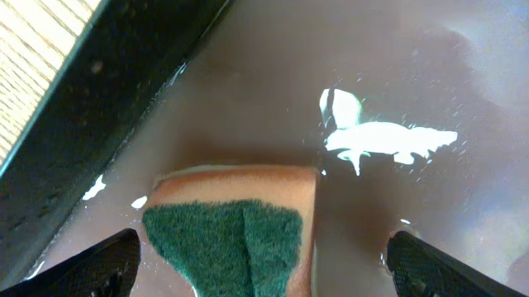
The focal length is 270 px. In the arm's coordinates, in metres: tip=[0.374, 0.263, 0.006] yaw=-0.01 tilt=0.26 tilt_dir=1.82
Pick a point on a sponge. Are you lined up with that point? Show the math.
Sponge: pixel (228, 214)
Going straight down, the gripper lands at: (262, 244)
Offset right in the picture ~ -0.008 m
Offset up in the picture ~ 0.019 m
Picture right, in the arm's axes = (cos(yaw), sin(yaw)) = (cos(-0.01), sin(-0.01)) = (1.000, -0.010)
Picture up, in the arm's axes = (-sin(yaw), cos(yaw)) = (0.010, 1.000)
Move = offset right * picture right + offset up * picture up = -0.008 * (1.000, -0.010) + 0.019 * (0.010, 1.000) = (-0.008, 0.019) m
New position = tip + move = (0.374, 0.263) + (-0.008, 0.019) = (0.366, 0.282) m
Length of the move = sqrt((-0.008)**2 + 0.019**2) = 0.021 m
Lined up (within 0.02 m)? 0.021 >= 0.02, so no
